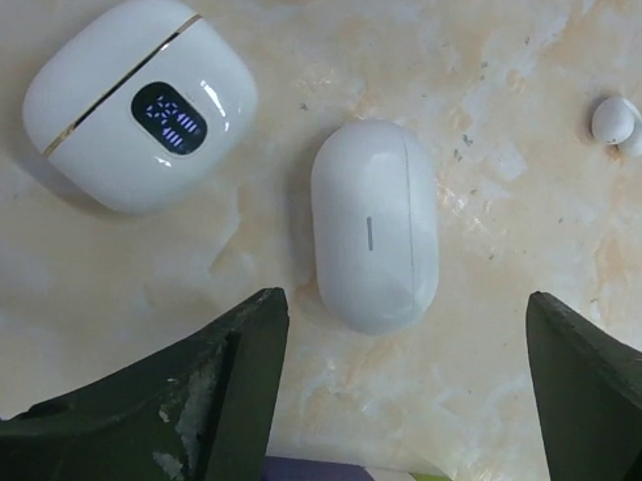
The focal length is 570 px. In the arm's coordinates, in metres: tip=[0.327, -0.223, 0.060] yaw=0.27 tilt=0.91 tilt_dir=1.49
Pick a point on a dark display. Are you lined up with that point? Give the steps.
Dark display: pixel (167, 115)
Spot straight below the gripper: (370, 296)
Error right in the image ≈ -0.056 m
Error up in the image ≈ 0.049 m
Image right, in the arm's axes = (cos(yaw), sin(yaw)) = (cos(0.27), sin(0.27)) = (0.964, 0.267)
Image up, in the arm's axes = (-sin(yaw), cos(yaw)) = (-0.267, 0.964)
Move = error right * image right + error up * image up = -0.056 * (0.964, 0.267) + 0.049 * (-0.267, 0.964) = (-0.067, 0.032) m
Target = tip + move = (0.327, -0.223) + (-0.067, 0.032) = (0.260, -0.191) m
Distance to move = sqrt((-0.067)^2 + 0.032^2) = 0.074 m
Lined up (within 0.02 m)? 0.074 >= 0.02, so no
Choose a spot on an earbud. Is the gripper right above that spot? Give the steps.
Earbud: pixel (619, 129)
Spot straight below the gripper: (370, 296)
Error right in the image ≈ 0.108 m
Error up in the image ≈ 0.058 m
Image right, in the arm's axes = (cos(yaw), sin(yaw)) = (cos(0.27), sin(0.27)) = (0.964, 0.267)
Image up, in the arm's axes = (-sin(yaw), cos(yaw)) = (-0.267, 0.964)
Move = error right * image right + error up * image up = 0.108 * (0.964, 0.267) + 0.058 * (-0.267, 0.964) = (0.089, 0.085) m
Target = tip + move = (0.327, -0.223) + (0.089, 0.085) = (0.416, -0.138) m
Distance to move = sqrt(0.089^2 + 0.085^2) = 0.123 m
Lined up (within 0.02 m)? 0.123 >= 0.02, so no
